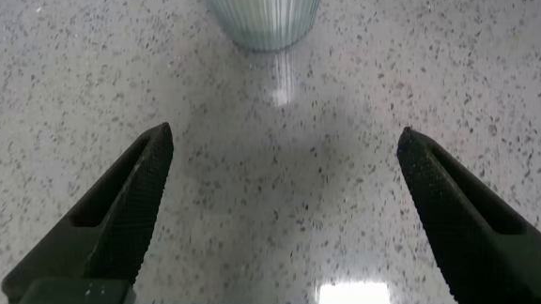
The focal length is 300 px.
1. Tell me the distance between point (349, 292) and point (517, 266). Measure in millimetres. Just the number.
135
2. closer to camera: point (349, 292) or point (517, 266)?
point (517, 266)
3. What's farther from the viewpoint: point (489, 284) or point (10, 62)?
point (10, 62)
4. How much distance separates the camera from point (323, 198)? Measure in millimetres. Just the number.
197
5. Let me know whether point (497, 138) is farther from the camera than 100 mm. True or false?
True.
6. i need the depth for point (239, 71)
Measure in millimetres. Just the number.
212
